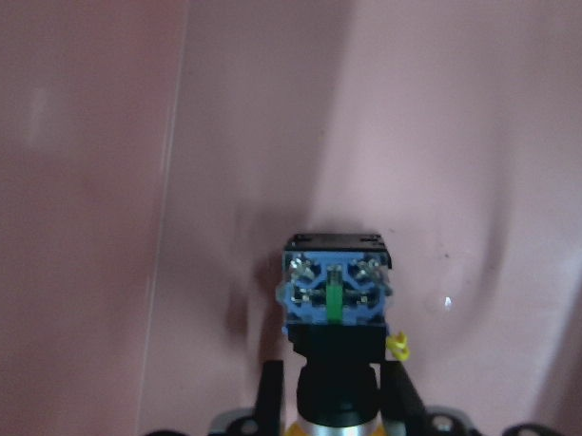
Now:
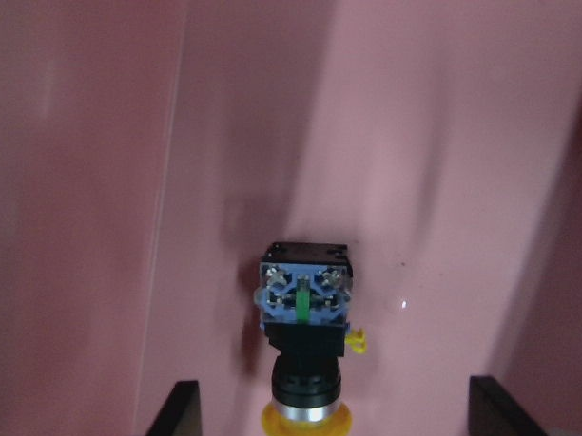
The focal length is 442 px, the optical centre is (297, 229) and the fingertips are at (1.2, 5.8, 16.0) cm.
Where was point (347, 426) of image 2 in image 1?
out of view
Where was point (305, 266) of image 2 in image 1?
[337, 254]
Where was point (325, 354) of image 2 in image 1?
[362, 362]
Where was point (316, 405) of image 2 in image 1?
[351, 423]
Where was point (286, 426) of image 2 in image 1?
out of view
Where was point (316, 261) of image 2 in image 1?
[349, 248]
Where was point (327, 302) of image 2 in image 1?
[363, 298]
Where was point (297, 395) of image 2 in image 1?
[328, 412]
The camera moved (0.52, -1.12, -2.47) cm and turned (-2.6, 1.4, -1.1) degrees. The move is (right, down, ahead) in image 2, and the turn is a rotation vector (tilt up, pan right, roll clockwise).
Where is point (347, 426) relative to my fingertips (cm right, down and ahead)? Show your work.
Match in image 1: out of view, so can't triangulate
Depth ≈ 17.2 cm
Right of the camera = (x - centre x) · depth / focal length = (347 - 297) · 17.2 / 442 = 1.9 cm
Down from the camera = (y - centre y) · depth / focal length = (426 - 229) · 17.2 / 442 = 7.7 cm
From the fingertips = (right, down, depth) - fingertips = (1.9, 7.7, 17.2) - (1.2, 5.8, 16.0) = (0.7, 1.9, 1.2) cm
Would the fingertips close on that exact spot? no
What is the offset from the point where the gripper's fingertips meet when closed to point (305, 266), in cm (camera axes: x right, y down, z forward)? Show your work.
Match in image 1: (337, 254)
Lens distortion: small
With the camera's turn undone = (337, 254) rotated by (2.6, -1.4, 1.1) degrees = (326, 235)
Parallax in y = 235 - 266 = -31 px
Pixels from centre = 235 - 229 = 6 px
Depth = (focal length · move down - pixels from centre · move ahead) / parallax = (442 · (-1.12) - 6 · (-2.47)) / (-31) = (-495.04 - (-14.82)) / (-31) = -480.22 / (-31) = 15.5 cm
Right of the camera = (x - centre x) · depth / focal length = (305 - 297) · 15.5 / 442 = 0.3 cm
Down from the camera = (y - centre y) · depth / focal length = (266 - 229) · 15.5 / 442 = 1.3 cm
From the fingertips = (right, down, depth) - fingertips = (0.3, 1.3, 15.5) - (1.2, 5.8, 16.0) = (-0.9, -4.5, -0.5) cm
Would the fingertips close on that exact spot? no
